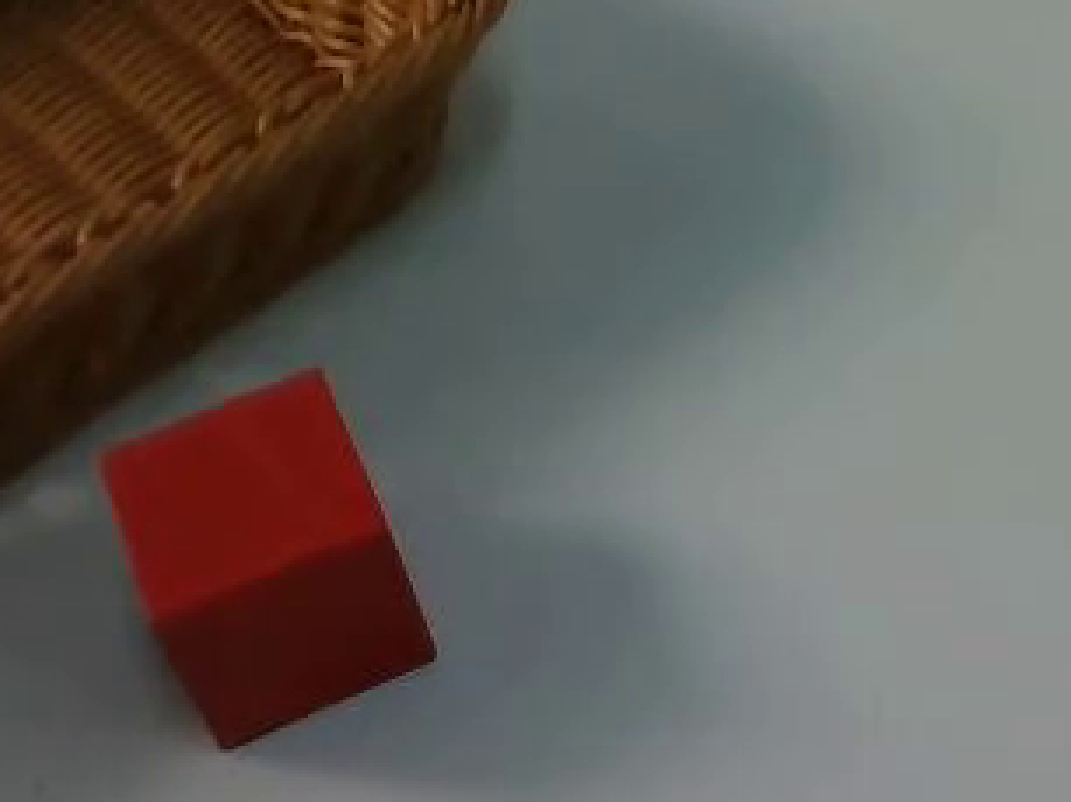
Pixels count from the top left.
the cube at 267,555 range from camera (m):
0.415
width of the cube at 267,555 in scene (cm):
4.9
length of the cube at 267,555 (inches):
2.7
